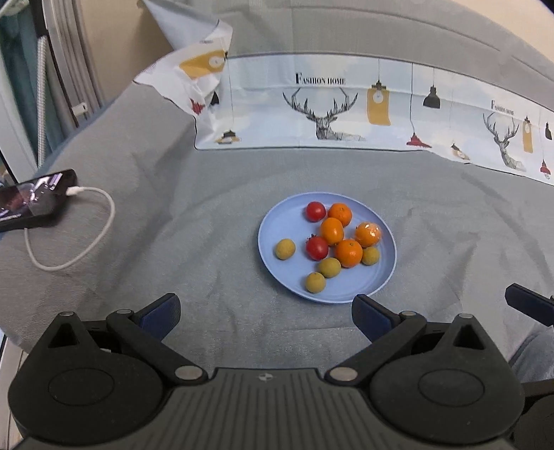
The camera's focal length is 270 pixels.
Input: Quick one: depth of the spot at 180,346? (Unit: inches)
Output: The range from the camera to the spot at 180,346 is 10.5 inches.
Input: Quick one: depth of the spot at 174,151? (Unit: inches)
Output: The range from the camera to the spot at 174,151 is 16.2 inches.
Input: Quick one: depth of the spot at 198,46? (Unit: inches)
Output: The range from the camera to the spot at 198,46 is 18.4 inches.
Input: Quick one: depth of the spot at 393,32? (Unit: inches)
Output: The range from the camera to the spot at 393,32 is 18.9 inches.
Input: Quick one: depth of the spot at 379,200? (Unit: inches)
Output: The range from the camera to the spot at 379,200 is 17.5 inches.
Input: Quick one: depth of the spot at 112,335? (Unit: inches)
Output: The range from the camera to the spot at 112,335 is 3.0 inches.
